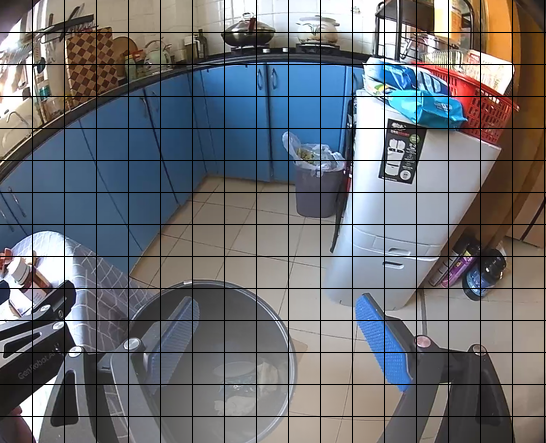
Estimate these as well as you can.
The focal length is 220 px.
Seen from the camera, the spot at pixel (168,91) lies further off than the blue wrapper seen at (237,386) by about 55 centimeters.
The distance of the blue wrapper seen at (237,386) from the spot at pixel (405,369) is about 41 centimeters.
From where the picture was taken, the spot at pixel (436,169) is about 36 centimeters away.
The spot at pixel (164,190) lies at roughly 107 centimeters from the camera.
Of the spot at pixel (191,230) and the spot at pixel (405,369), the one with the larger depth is the spot at pixel (191,230).
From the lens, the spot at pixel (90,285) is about 20 centimeters away.
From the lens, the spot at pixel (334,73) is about 85 centimeters away.
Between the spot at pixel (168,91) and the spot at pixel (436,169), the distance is 114 centimeters.
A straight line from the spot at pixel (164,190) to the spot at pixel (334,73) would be 102 centimeters long.
